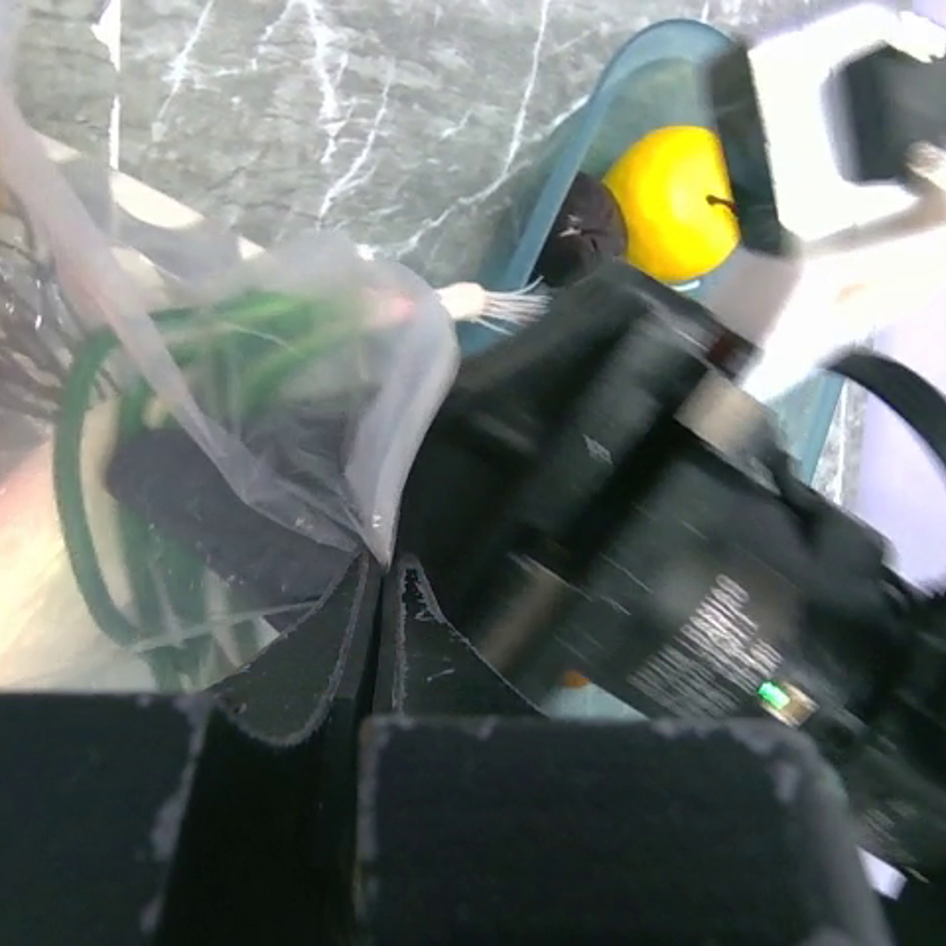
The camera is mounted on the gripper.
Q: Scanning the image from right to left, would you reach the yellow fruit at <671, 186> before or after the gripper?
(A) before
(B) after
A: A
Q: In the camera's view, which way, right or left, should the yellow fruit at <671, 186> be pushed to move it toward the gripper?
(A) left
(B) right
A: A
